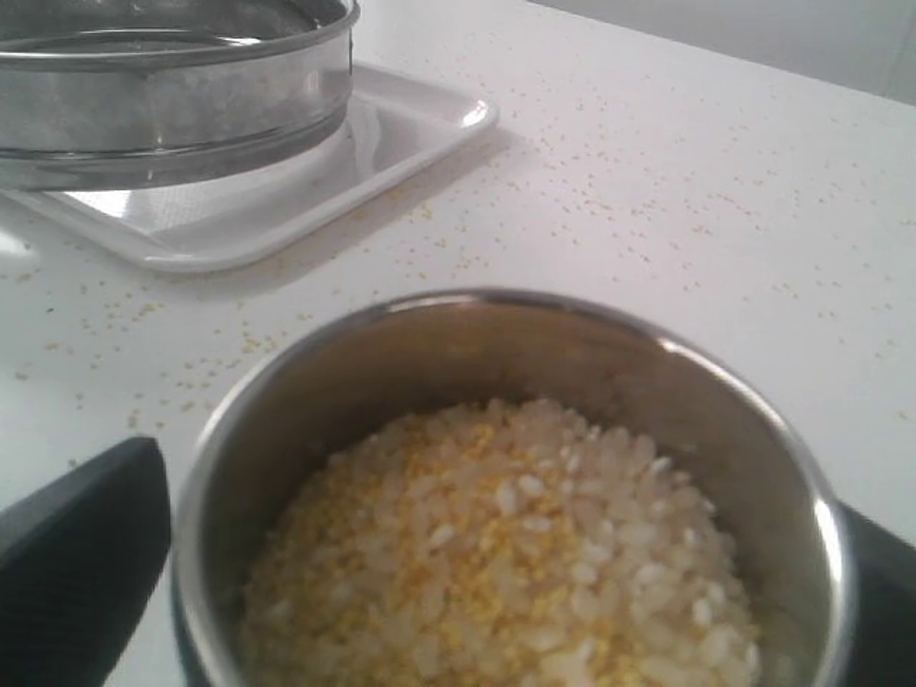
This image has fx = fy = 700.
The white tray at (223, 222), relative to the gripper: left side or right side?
left
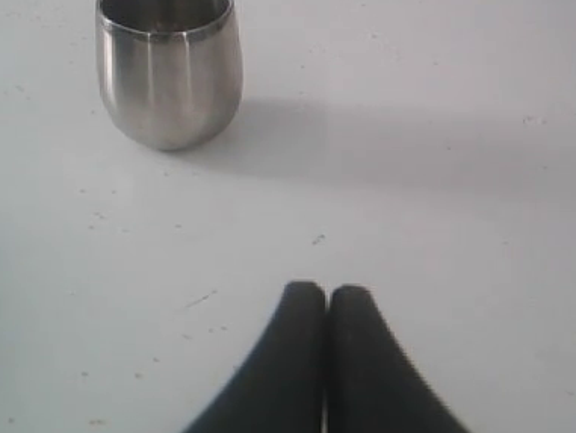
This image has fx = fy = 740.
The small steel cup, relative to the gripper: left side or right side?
left
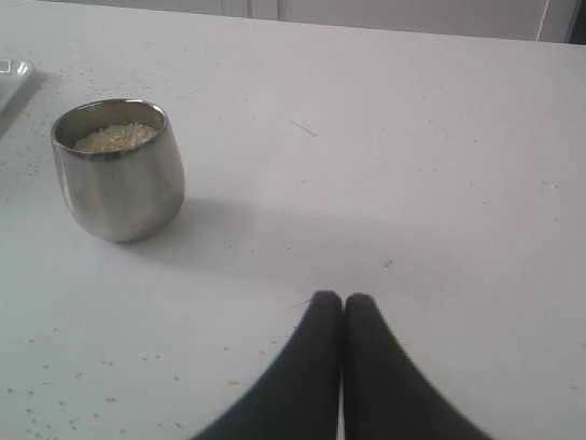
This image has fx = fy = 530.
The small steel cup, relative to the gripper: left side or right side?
left
